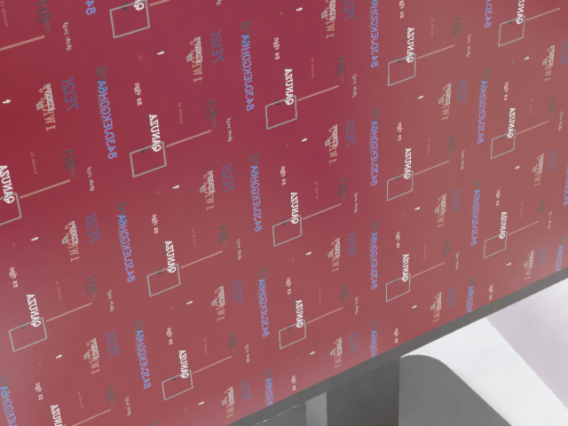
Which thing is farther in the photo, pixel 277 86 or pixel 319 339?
pixel 319 339

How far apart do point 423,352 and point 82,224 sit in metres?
0.41

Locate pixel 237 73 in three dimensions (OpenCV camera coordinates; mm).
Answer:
(-22, -65, 564)

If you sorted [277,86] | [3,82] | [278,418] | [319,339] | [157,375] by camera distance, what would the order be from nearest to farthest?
[3,82]
[277,86]
[157,375]
[319,339]
[278,418]

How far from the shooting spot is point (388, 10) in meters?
0.59

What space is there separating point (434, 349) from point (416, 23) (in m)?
0.36

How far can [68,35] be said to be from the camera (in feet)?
1.66

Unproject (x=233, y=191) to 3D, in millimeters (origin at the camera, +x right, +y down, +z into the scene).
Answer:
(-25, -11, 600)

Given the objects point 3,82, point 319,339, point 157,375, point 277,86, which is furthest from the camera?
point 319,339

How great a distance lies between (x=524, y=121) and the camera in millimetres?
691

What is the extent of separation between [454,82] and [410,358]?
29.8cm

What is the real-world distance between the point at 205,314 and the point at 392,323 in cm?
13.8

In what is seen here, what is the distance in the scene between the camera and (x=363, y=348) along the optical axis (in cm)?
71.6

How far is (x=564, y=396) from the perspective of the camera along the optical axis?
1.24 meters

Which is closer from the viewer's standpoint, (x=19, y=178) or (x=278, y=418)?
(x=19, y=178)

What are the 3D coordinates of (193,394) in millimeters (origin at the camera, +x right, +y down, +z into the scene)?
(-50, 99, 657)

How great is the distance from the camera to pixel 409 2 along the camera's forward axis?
1.967 feet

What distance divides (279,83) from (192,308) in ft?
0.42

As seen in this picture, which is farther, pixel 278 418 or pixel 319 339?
pixel 278 418

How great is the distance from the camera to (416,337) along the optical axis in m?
0.74

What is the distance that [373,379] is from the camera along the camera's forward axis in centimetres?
75.2

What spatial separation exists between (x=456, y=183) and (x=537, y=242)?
0.323 feet

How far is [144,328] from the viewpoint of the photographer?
61.4 cm
